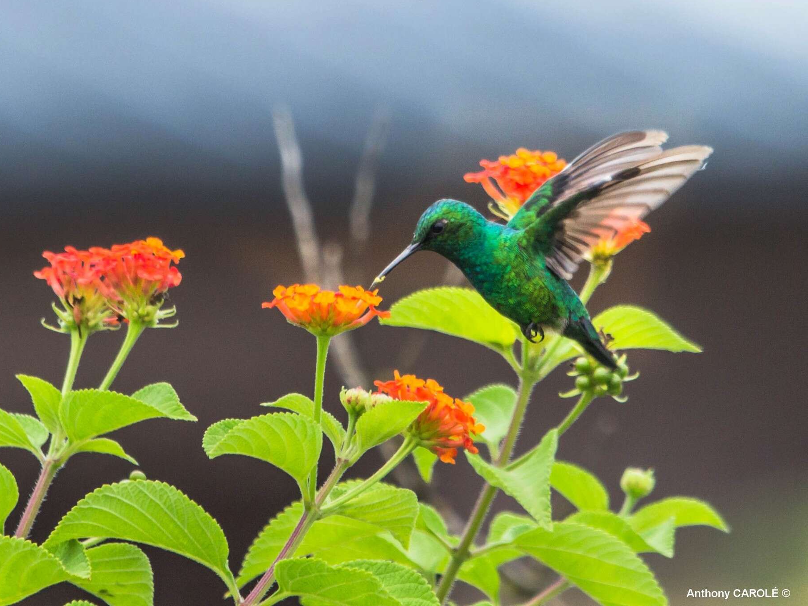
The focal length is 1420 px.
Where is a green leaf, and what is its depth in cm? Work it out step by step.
Pixel: (148, 521)
Edges: (75, 506), (226, 539)
Size in the image = √((226 − 75)² + (539 − 506)²) = 155 px
Physical size ≈ 3.9 cm
Distance from the camera = focal length × physical size / size in the image = 1420 × 3.9 / 155 = 35.7 cm
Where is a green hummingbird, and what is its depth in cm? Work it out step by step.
Pixel: (555, 232)
Edges: (372, 286), (708, 147)
Size in the image = √((708 − 372)² + (286 − 147)²) = 364 px
Physical size ≈ 11.5 cm
Distance from the camera = focal length × physical size / size in the image = 1420 × 11.5 / 364 = 44.9 cm
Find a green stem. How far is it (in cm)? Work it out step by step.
Pixel: (319, 398)
Edges: (311, 502), (322, 335)
Size in the image = √((322 − 311)² + (502 − 335)²) = 167 px
Physical size ≈ 4.3 cm
Distance from the camera = focal length × physical size / size in the image = 1420 × 4.3 / 167 = 36.6 cm
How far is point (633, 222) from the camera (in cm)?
44.8
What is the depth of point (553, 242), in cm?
46.6
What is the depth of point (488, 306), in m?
0.457
